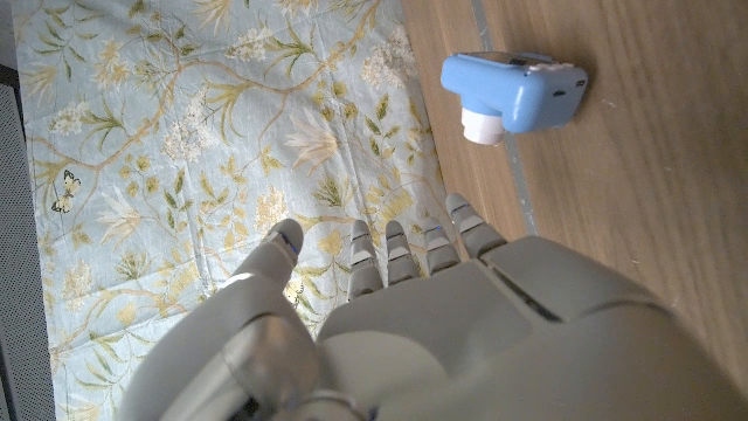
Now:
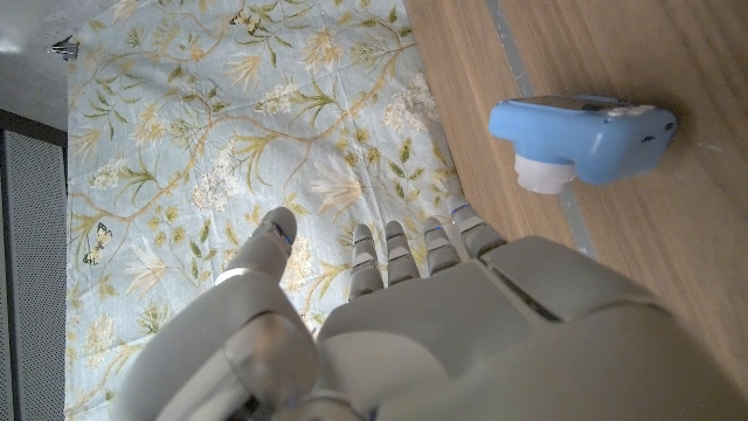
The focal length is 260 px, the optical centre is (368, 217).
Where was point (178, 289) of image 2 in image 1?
[154, 238]
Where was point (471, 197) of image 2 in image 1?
[443, 157]
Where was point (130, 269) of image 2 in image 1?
[103, 218]
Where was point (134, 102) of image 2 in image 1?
[92, 38]
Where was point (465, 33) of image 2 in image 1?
out of view
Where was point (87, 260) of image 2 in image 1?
[56, 208]
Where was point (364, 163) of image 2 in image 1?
[340, 118]
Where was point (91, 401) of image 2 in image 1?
[75, 341]
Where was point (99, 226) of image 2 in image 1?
[66, 173]
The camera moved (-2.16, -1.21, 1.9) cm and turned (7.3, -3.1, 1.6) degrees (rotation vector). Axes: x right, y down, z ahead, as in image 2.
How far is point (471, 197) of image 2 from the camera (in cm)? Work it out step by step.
Same point in image 1: (443, 157)
Lens distortion: small
Without the rotation = (443, 157) rotated by (-7.3, 3.1, -1.6) degrees = (455, 188)
Shift in x = 455 − 471 = -16 px
Pixels from centre = 455 − 368 = 87 px
Depth = (focal length × move right − pixels from centre × move ahead) ÷ shift = (260 × (-2.16) − 87 × 1.9) ÷ (-16) = (-561.6 − 165.3) ÷ (-16) = -726.9 ÷ (-16) = 45.4 cm
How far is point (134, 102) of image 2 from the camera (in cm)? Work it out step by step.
Same point in image 1: (92, 38)
Lens distortion: small, but non-square pixels can throw off triangulation
Estimated depth ≈ 61.6 cm
